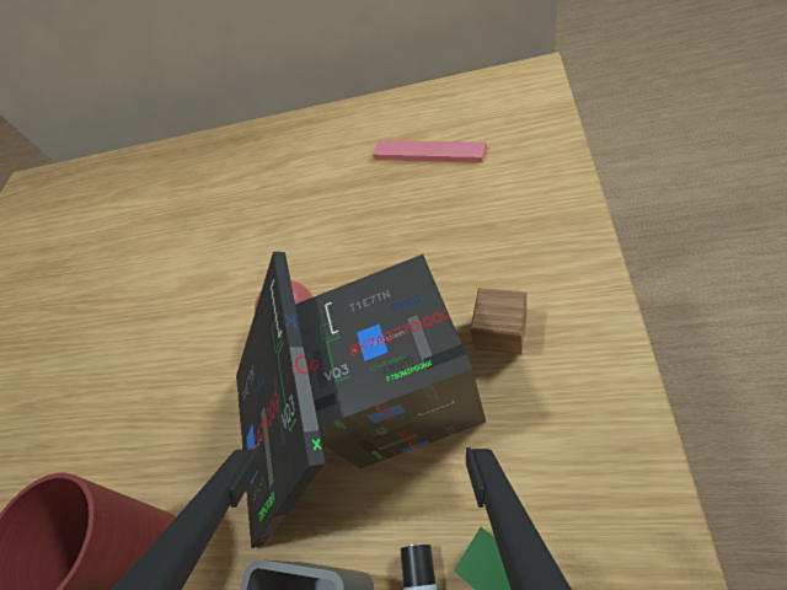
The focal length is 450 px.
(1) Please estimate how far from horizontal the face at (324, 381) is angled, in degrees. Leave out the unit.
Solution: 0
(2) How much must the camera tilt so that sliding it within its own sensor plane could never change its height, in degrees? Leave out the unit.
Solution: 35
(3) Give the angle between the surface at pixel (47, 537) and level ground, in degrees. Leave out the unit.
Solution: 83
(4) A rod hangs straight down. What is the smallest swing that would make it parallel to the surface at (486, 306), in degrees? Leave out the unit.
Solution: 90
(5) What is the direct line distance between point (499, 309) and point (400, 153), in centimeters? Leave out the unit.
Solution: 25
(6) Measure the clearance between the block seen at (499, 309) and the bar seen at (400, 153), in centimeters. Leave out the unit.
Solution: 18
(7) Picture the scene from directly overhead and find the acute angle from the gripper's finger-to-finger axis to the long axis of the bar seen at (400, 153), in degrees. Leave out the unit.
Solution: 18
